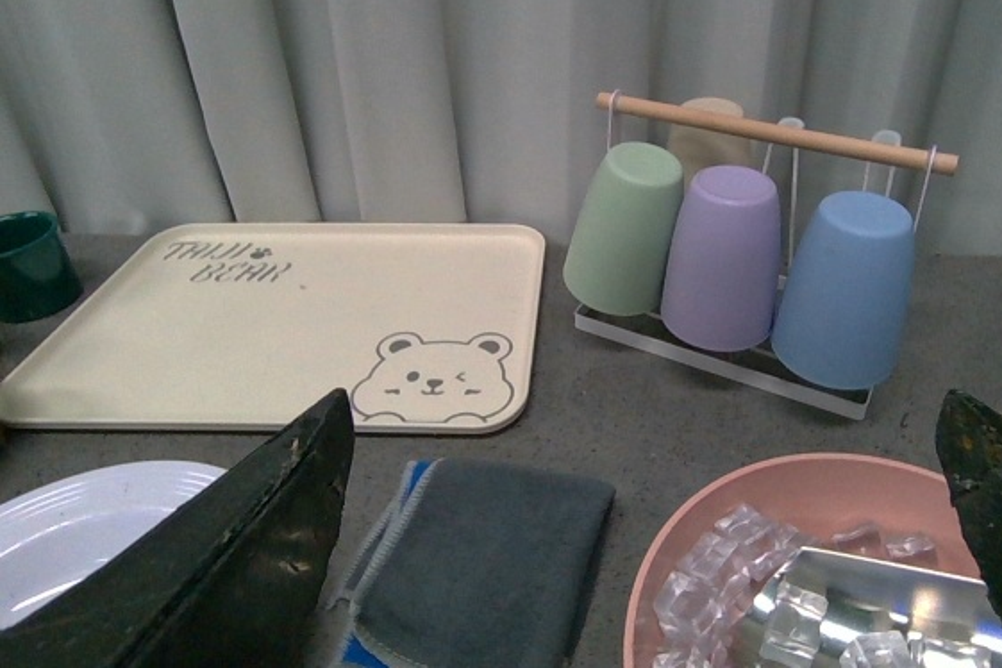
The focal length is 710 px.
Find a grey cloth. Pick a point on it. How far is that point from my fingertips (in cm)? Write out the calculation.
Where the fingertips would meet: at (628, 407), depth ≈ 10.0 cm
Grey cloth: at (492, 543), depth ≈ 38.3 cm
Forward = object depth - fingertip depth = 38.3 - 10.0 = 28.3 cm
Right of the fingertips ≈ -5.1 cm
Down from the fingertips ≈ 13.7 cm
Total distance = √(forward² + right² + down²) = √(28.3² + (-5.1)² + 13.7²) = 31.9 cm
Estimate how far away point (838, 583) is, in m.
0.29
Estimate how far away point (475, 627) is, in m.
0.35
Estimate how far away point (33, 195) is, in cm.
69.9
